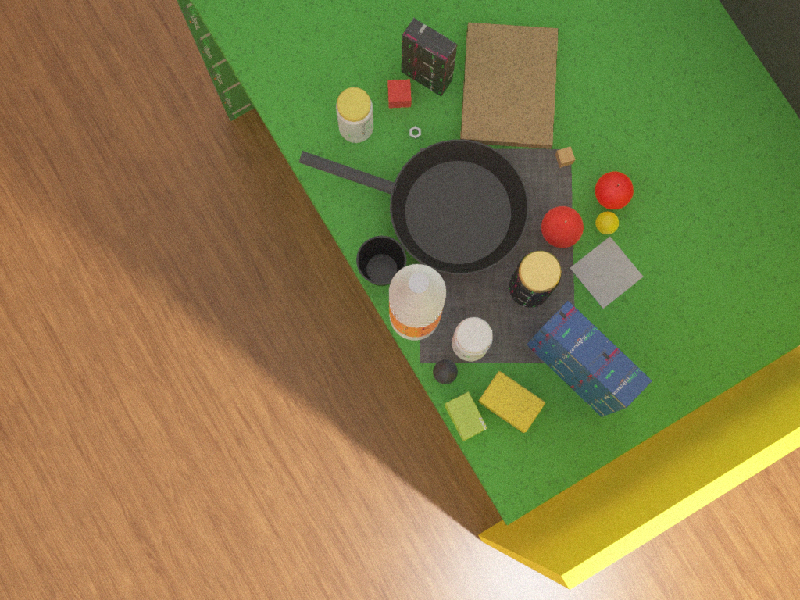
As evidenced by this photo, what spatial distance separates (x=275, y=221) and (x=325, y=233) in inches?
5.25

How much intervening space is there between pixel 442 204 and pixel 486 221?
0.083 m

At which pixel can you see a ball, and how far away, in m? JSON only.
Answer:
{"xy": [445, 372], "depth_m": 1.958}

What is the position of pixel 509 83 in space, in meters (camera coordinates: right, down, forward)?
(0.195, -0.384, 2.063)

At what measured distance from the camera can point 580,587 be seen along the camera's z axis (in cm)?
286.2

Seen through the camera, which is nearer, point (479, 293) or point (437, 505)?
point (479, 293)

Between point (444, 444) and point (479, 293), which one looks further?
point (444, 444)

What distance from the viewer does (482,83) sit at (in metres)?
2.062

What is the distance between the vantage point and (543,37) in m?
2.077

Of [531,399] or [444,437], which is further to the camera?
[444,437]

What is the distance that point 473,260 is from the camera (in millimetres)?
2030

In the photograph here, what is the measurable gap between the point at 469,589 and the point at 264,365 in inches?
29.77

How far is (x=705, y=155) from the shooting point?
2.068 metres

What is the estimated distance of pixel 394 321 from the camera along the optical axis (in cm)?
190.7

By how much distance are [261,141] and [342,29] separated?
0.979 meters

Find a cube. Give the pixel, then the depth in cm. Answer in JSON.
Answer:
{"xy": [565, 157], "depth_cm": 203.9}

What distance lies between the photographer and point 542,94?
206.0 cm

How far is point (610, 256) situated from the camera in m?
2.033

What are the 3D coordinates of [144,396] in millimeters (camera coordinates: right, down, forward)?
(-645, 243, 2933)
